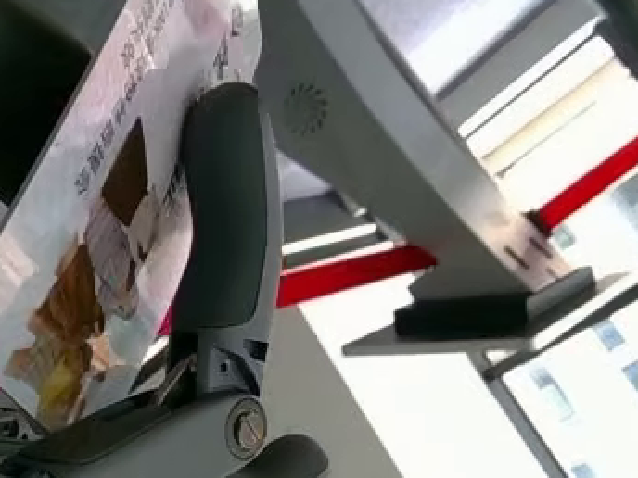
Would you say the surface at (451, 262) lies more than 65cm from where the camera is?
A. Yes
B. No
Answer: A.
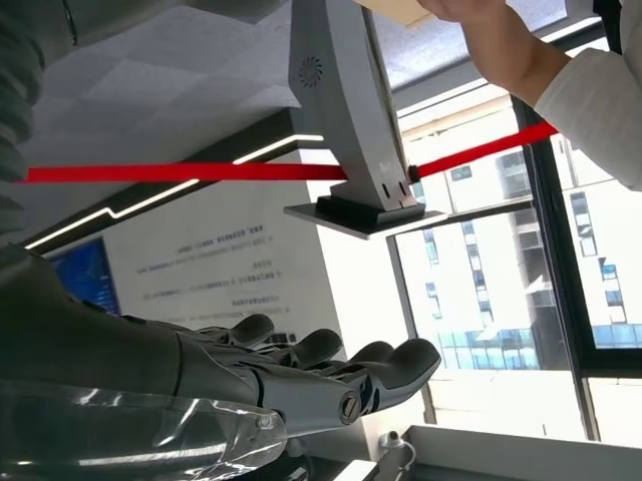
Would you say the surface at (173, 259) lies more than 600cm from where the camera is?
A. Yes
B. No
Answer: B.
